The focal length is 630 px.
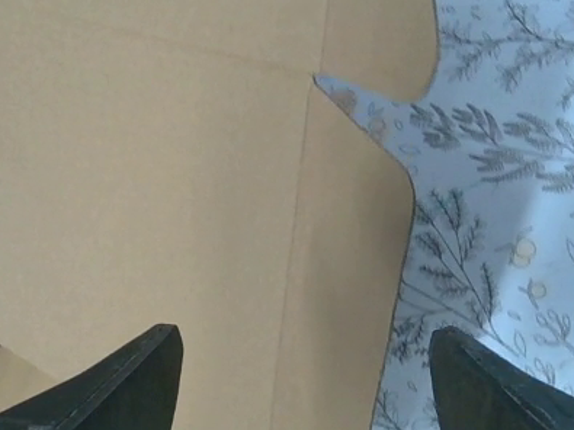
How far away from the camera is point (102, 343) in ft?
0.957

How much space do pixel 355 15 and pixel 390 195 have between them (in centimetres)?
5.0

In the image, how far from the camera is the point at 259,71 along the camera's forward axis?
201mm

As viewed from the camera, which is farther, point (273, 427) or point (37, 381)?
point (37, 381)

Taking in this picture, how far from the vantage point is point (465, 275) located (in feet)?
0.990

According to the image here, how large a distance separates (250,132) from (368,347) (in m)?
0.079

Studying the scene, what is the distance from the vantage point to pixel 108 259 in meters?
0.272

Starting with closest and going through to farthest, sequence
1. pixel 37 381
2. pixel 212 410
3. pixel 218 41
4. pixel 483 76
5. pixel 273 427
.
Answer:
pixel 218 41, pixel 273 427, pixel 212 410, pixel 483 76, pixel 37 381

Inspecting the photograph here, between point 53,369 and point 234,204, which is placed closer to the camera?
point 234,204

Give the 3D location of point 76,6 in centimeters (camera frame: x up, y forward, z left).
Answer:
(7.7, 24.0, 7.8)

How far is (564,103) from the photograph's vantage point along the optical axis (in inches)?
11.67

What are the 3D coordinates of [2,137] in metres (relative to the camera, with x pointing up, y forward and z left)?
(0.035, 0.289, 0.128)

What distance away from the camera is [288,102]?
19.8 centimetres

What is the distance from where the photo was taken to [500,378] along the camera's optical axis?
102 millimetres

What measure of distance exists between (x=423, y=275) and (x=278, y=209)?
12.7 cm

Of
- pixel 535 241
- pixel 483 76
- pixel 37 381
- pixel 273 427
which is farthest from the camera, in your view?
pixel 37 381

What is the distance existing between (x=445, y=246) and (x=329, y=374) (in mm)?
125

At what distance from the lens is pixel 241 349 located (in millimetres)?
240

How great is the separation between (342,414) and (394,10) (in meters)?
0.126

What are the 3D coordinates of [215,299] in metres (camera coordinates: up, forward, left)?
(-0.033, 0.241, 0.027)

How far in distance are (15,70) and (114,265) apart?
91 millimetres

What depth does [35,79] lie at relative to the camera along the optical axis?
0.265m
